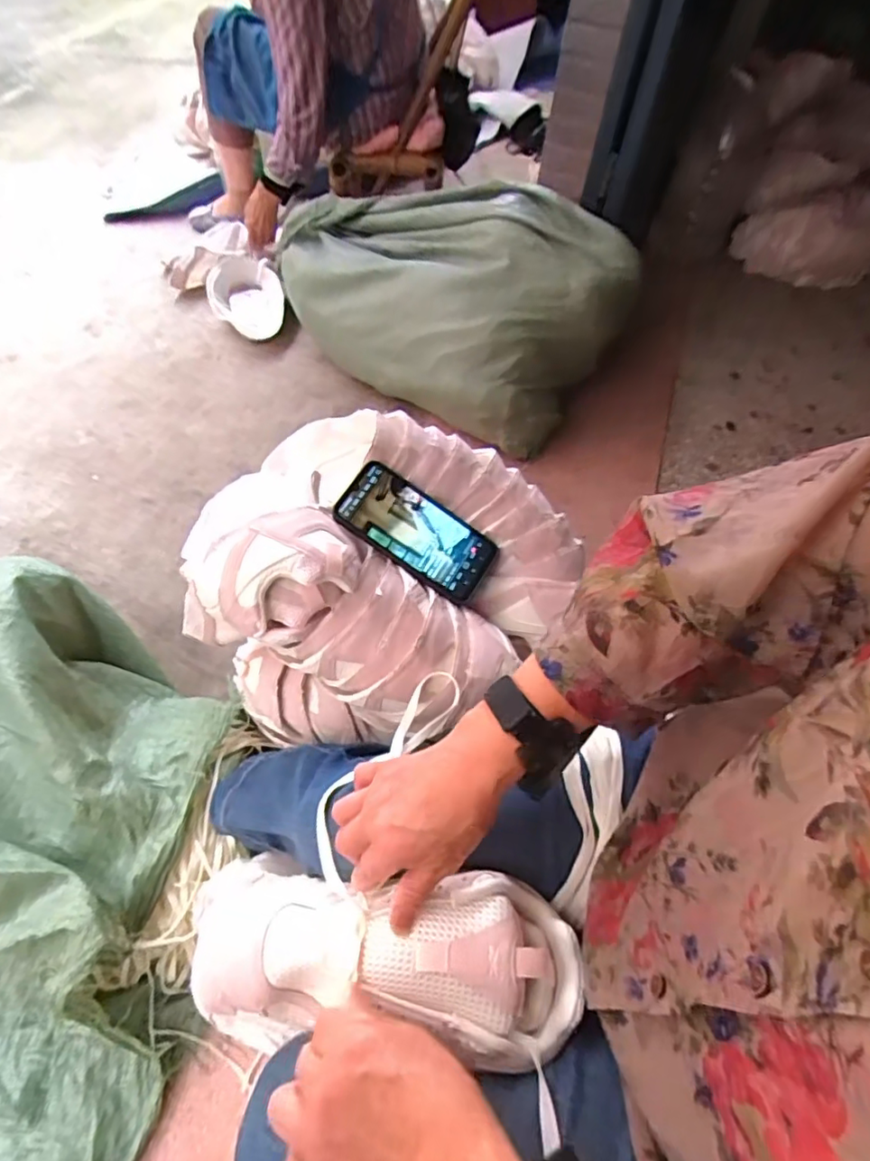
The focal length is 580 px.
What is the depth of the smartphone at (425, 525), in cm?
58.8
